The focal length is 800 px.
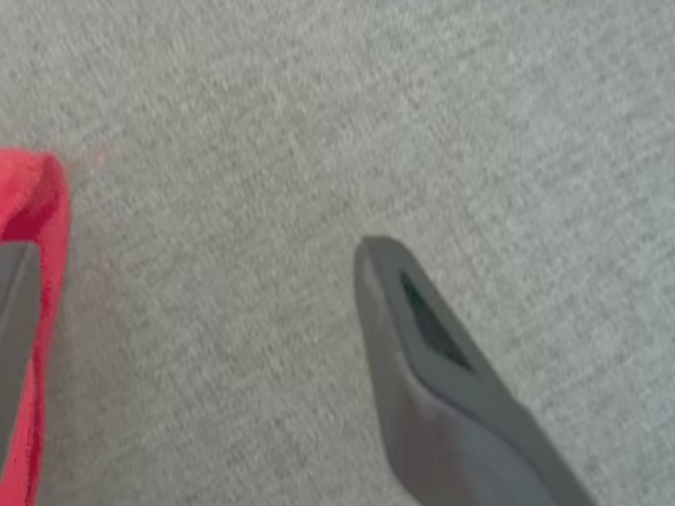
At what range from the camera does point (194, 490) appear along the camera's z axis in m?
0.14

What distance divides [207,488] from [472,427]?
0.07 m

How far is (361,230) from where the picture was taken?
14.4 cm

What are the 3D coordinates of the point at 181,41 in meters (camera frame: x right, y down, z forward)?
(-0.030, -0.041, 0.149)

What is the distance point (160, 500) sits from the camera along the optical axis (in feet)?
0.45

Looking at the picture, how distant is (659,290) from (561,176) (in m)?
0.03

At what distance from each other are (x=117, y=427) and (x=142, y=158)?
0.161 feet

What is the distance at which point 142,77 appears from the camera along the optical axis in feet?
0.48

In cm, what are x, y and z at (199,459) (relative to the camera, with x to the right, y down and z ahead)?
(-2.4, 3.6, 13.7)

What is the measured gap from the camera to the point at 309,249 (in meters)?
0.14

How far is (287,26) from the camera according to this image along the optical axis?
5.93 inches

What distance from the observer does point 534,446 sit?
7.8 cm

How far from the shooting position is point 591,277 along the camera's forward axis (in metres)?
0.15

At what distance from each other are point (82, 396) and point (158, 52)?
2.59 inches

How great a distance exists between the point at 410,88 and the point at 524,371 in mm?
54

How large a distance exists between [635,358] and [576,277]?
0.055 ft

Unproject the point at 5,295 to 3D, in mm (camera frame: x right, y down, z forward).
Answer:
(-39, 5, 90)

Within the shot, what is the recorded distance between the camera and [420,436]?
0.09 m
